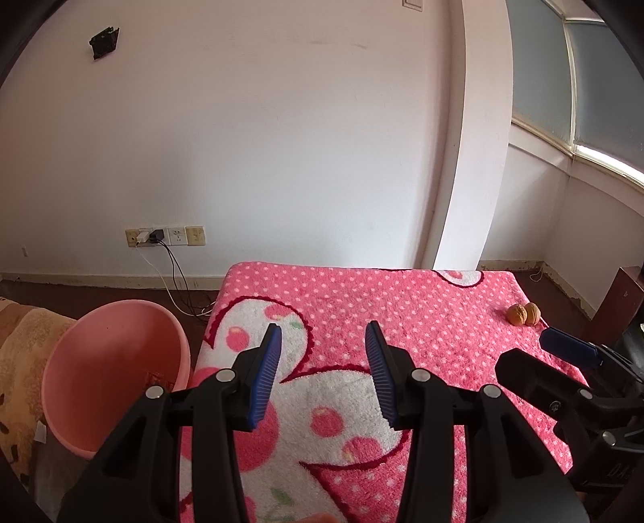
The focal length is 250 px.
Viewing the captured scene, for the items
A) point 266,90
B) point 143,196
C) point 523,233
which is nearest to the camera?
point 266,90

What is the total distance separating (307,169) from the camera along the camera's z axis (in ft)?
2.85

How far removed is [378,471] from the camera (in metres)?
0.15

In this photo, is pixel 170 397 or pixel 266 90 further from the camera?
pixel 266 90

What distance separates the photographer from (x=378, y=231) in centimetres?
103.4

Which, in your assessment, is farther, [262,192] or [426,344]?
[262,192]

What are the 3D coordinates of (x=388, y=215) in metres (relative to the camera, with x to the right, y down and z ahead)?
(0.273, -0.207, 0.999)

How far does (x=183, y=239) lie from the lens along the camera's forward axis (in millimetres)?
940

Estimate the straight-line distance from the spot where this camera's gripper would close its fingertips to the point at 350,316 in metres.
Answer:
0.19

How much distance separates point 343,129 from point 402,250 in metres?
0.59

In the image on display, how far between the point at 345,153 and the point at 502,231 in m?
1.09

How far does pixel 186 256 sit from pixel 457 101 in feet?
4.27

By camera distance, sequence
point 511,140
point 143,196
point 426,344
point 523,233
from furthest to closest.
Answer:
point 523,233
point 511,140
point 143,196
point 426,344

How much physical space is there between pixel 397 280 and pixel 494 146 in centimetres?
85.2

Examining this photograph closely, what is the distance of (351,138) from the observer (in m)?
0.82

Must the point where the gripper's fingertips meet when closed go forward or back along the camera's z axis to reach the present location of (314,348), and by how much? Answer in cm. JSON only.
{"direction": "forward", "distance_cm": 13.5}

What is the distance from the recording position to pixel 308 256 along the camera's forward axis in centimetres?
106.0

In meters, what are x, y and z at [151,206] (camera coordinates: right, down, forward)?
(-0.730, -0.251, 0.846)

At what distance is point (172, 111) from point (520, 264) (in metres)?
2.18

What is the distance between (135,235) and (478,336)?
1264mm

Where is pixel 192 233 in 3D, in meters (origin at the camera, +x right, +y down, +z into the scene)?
(-0.547, -0.133, 0.933)

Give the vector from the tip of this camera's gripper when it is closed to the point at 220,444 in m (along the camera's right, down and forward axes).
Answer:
(-0.026, 0.012, -0.083)

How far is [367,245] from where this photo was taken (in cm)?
106.3

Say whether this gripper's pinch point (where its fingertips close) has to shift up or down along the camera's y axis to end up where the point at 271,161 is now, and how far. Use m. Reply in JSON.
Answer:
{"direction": "up", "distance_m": 0.415}

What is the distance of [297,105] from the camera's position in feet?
2.42

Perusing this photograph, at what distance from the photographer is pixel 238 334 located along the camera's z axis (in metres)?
0.27
